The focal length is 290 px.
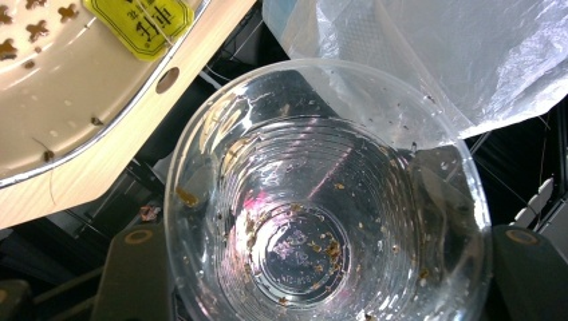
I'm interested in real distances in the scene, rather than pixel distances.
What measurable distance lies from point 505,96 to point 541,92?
0.048 ft

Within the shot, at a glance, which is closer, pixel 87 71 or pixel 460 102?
pixel 460 102

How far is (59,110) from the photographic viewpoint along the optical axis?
0.251m

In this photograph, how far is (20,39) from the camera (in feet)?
0.612

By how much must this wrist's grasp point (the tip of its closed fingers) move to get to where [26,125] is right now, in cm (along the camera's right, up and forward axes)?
(-21.3, 3.5, 11.7)

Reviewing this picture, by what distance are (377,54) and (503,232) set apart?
131mm

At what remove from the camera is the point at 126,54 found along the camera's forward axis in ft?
0.938

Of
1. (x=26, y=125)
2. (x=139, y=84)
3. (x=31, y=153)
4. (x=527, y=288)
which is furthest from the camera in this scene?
(x=139, y=84)

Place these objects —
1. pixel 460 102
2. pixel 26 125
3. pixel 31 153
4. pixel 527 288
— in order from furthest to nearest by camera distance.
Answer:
pixel 31 153, pixel 26 125, pixel 460 102, pixel 527 288

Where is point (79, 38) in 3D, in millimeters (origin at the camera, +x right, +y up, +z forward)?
(-158, 95, 224)

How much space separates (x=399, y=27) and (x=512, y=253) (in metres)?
0.125

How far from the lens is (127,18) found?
0.842ft

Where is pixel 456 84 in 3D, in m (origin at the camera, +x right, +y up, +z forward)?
(0.092, 0.040, 0.155)

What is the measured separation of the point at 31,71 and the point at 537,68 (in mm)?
306

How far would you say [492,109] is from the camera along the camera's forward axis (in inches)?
6.02

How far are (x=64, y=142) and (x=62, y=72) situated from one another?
83 mm

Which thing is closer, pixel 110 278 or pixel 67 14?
pixel 110 278

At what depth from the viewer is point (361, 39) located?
17.3 cm

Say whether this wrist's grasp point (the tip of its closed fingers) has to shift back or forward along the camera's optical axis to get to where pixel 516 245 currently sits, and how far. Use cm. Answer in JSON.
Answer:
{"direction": "back", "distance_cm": 4.4}

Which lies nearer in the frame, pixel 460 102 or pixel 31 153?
pixel 460 102

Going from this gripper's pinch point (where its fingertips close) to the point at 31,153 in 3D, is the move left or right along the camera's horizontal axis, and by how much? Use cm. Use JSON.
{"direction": "left", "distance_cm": 22.9}

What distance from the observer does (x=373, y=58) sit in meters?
0.178

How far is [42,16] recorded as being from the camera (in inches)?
7.46

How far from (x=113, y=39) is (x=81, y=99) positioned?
0.063 metres

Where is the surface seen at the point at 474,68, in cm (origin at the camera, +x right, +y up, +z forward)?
(9.6, 4.6, 14.5)

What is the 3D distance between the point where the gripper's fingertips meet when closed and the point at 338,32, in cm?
11.0

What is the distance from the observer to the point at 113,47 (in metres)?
0.263
